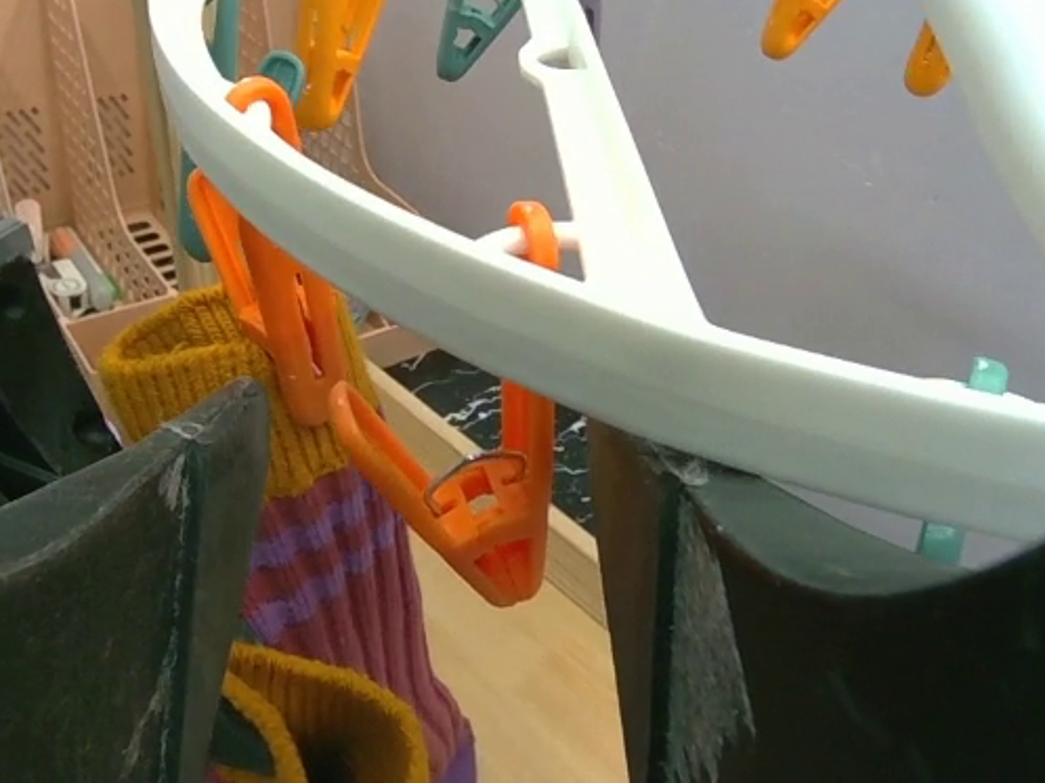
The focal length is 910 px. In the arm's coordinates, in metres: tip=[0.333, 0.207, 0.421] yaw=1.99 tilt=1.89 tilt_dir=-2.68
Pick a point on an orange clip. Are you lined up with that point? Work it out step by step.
Orange clip: pixel (473, 511)
Going straight down, the gripper lands at: (386, 690)
Gap right in the picture ≈ 0.010 m
Gap up in the picture ≈ -0.013 m (measured parallel to the ground, though from here the point appears above the landing spot)
Picture right, in the arm's axes = (cos(yaw), sin(yaw)) = (cos(1.99), sin(1.99)) = (-0.407, 0.913)
Picture up, in the arm's axes = (-sin(yaw), cos(yaw)) = (-0.913, -0.407)
Move = gap right × picture right + gap up × picture up = 0.010 × (-0.407, 0.913) + (-0.013) × (-0.913, -0.407) = (0.008, 0.014) m
New position = tip + move = (0.333, 0.207) + (0.008, 0.014) = (0.341, 0.221) m
Length of the move = √(0.008² + 0.014²) = 0.016 m
Lined up (within 0.02 m)? 0.016 < 0.02, so yes
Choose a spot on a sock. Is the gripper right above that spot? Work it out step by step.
Sock: pixel (330, 609)
Going straight down, the gripper lands at: (386, 690)
Gap right in the picture ≈ -0.015 m
Gap up in the picture ≈ 0.028 m
Picture right, in the arm's axes = (cos(yaw), sin(yaw)) = (cos(1.99), sin(1.99)) = (-0.407, 0.913)
Picture up, in the arm's axes = (-sin(yaw), cos(yaw)) = (-0.913, -0.407)
Move = gap right × picture right + gap up × picture up = -0.015 × (-0.407, 0.913) + 0.028 × (-0.913, -0.407) = (-0.019, -0.025) m
New position = tip + move = (0.333, 0.207) + (-0.019, -0.025) = (0.314, 0.182) m
Length of the move = √((-0.019)² + (-0.025)²) = 0.031 m
Lined up (within 0.02 m)? 0.031 ≥ 0.02, so no
